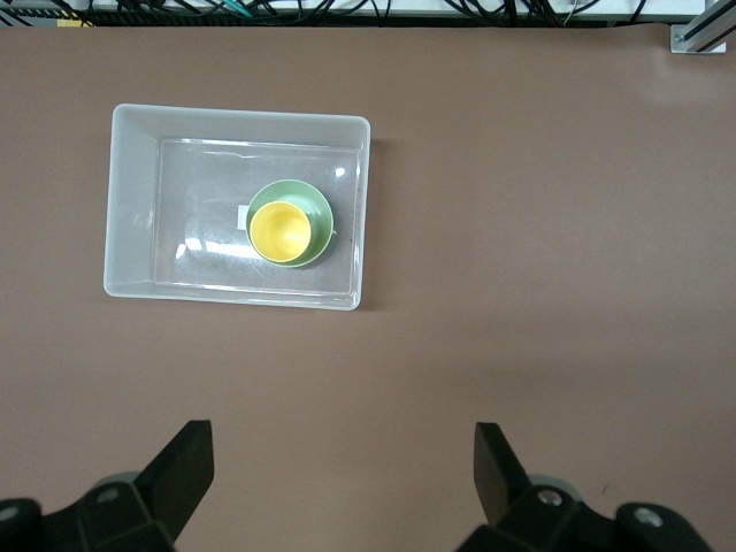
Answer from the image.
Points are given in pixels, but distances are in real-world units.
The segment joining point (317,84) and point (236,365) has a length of 427 millimeters.
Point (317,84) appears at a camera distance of 647 millimeters.
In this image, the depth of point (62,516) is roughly 105 millimeters.
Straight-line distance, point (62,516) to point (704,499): 835 millimeters.
